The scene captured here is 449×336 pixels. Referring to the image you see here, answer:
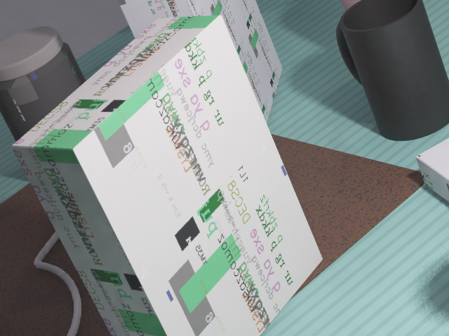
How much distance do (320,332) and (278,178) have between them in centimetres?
11.1

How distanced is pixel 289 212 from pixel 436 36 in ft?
1.140

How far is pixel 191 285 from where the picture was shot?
0.839m

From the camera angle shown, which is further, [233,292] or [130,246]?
[233,292]

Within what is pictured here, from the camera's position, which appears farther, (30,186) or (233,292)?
(30,186)

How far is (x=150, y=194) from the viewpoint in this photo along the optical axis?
806 millimetres

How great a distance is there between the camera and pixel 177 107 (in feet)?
2.693

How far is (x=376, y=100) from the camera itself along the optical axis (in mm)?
1039

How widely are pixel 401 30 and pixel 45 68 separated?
13.62 inches

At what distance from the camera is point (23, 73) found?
116.1cm

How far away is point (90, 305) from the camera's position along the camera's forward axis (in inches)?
39.82

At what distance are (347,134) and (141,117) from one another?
334 mm

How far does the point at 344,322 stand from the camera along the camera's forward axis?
874 mm

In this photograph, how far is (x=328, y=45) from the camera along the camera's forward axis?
125.6 centimetres

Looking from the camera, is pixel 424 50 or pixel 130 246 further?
pixel 424 50

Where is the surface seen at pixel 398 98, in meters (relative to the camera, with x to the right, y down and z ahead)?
(0.139, -0.056, 1.026)

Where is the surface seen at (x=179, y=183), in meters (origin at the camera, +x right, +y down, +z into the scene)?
(-0.029, 0.010, 0.825)
